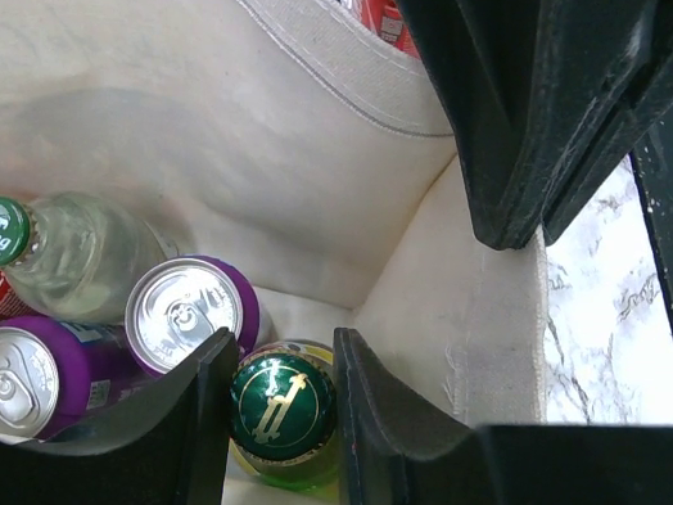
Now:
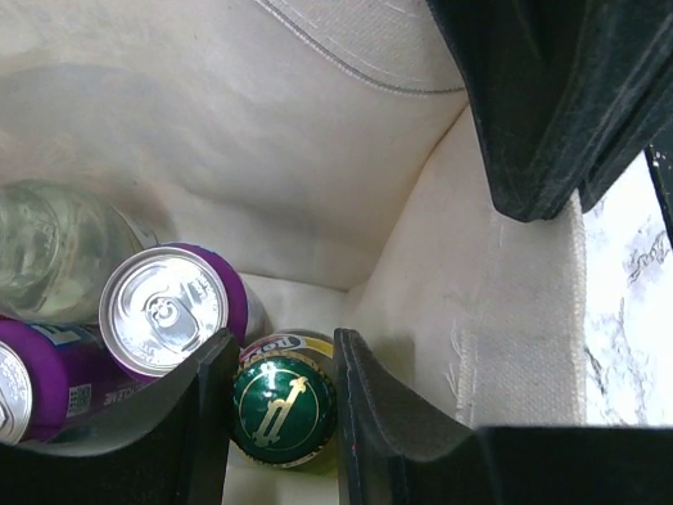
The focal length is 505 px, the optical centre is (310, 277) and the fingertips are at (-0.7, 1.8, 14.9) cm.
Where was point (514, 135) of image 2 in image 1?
[490, 177]
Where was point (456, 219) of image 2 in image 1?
[448, 247]
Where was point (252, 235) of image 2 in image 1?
[266, 252]
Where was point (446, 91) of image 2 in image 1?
[441, 136]
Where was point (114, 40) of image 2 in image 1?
[154, 70]
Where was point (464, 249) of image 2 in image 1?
[451, 277]
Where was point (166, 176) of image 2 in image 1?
[190, 193]
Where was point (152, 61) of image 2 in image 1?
[186, 90]
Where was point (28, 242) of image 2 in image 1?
[66, 244]
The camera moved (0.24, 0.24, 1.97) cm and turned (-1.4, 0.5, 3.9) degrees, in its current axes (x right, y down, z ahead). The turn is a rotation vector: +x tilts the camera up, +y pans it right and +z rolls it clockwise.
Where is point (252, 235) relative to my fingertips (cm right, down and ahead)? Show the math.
In image 1: (266, 252)
Lens distortion: small
With the camera's turn undone = (266, 252) rotated by (1.4, -0.5, -3.9) degrees = (259, 243)
Disparity in y = 243 - 235 = 8 px, too small to triangulate
Estimated depth ≈ 30.4 cm
Right of the camera = (x - centre x) * depth / focal length = (252 - 310) * 30.4 / 505 = -3.5 cm
Down from the camera = (y - centre y) * depth / focal length = (235 - 277) * 30.4 / 505 = -2.5 cm
From the fingertips = (right, down, depth) - fingertips = (-3.5, -2.5, 30.4) - (-0.7, 1.8, 14.9) = (-2.8, -4.3, 15.5) cm
Between the fingers? no
